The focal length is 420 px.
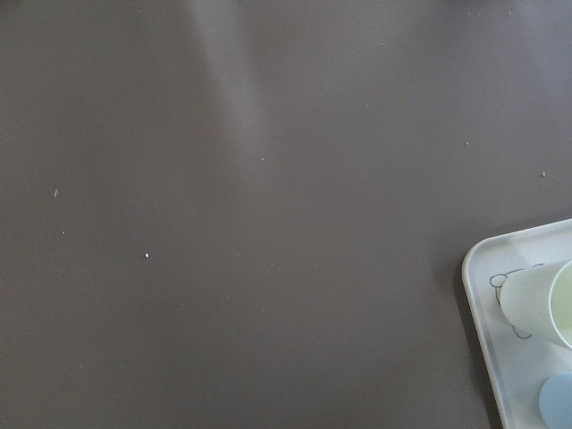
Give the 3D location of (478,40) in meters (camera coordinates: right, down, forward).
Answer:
(0.199, -0.182, 0.429)

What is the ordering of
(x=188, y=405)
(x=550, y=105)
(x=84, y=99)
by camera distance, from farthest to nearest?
(x=550, y=105), (x=84, y=99), (x=188, y=405)

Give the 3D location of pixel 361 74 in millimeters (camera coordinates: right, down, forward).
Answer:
(75, -142, 413)

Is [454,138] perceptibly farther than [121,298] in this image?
Yes

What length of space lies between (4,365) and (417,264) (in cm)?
37.5

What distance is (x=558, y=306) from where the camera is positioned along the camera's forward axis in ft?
1.261

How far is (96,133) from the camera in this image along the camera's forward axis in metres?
0.386

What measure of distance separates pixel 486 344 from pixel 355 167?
201mm

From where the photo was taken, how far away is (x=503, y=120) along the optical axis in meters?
0.418

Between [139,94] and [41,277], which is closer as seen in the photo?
[41,277]

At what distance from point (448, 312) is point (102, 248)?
32.1cm

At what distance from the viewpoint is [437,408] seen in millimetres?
373

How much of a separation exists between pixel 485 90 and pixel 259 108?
230 mm

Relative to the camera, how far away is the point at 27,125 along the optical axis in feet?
1.253

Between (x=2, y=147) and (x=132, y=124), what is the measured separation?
11.8 cm

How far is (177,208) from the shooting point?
38.1 cm

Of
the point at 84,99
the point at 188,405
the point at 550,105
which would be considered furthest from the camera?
the point at 550,105

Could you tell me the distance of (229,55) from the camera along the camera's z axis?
0.406 meters

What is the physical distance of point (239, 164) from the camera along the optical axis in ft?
1.284

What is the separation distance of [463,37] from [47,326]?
1.588 ft

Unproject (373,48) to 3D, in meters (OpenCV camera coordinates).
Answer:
(0.087, -0.169, 0.418)

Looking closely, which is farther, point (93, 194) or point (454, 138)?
point (454, 138)

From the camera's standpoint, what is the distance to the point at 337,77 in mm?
411
